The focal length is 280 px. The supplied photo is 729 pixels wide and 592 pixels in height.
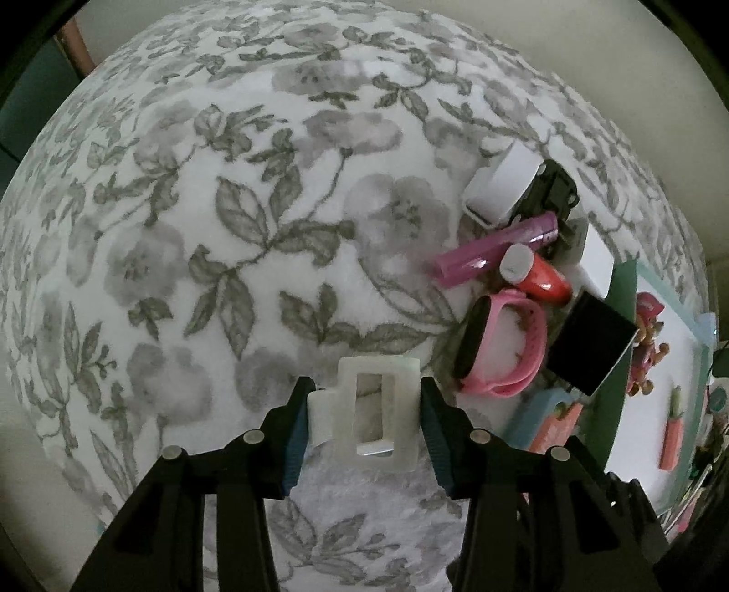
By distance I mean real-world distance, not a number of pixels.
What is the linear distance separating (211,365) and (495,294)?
0.150 m

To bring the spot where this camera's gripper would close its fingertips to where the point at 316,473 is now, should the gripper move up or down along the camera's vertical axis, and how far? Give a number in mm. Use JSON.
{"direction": "down", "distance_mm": 46}

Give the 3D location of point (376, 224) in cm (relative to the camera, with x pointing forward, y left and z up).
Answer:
(14.5, -0.7, 4.7)

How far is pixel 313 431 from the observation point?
0.101 m

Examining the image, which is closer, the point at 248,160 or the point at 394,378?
the point at 394,378

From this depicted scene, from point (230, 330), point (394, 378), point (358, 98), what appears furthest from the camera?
point (358, 98)

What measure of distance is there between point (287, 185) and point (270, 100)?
87mm

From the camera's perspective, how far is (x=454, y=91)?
0.552 feet

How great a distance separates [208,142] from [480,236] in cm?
19.0

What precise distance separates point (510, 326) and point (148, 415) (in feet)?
0.704

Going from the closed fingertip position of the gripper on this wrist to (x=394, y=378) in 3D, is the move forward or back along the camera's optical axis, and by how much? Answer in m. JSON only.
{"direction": "back", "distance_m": 0.022}

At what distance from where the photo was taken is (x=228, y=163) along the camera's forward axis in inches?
5.64

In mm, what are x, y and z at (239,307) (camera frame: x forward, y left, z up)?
(132, 62, 3)

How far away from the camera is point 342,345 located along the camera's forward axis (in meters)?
0.134

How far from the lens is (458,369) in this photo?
0.133 metres

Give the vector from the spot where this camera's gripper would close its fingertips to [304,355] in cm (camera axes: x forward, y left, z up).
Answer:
(0.2, 2.8, 1.4)

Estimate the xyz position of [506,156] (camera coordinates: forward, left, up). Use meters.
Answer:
(0.112, -0.072, 0.079)

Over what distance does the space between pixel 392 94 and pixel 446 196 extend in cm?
10.0

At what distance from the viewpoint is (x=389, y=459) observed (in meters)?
0.099

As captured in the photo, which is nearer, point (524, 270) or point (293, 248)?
point (524, 270)

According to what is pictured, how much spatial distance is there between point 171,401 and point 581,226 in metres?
0.261

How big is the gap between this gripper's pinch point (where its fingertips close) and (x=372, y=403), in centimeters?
1.1

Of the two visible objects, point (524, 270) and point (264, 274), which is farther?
point (264, 274)

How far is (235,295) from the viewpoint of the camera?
0.133 metres

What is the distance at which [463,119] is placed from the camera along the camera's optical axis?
0.540 feet

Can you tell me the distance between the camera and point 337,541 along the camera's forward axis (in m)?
0.117

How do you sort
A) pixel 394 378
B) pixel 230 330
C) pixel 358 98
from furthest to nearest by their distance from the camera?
pixel 358 98, pixel 230 330, pixel 394 378
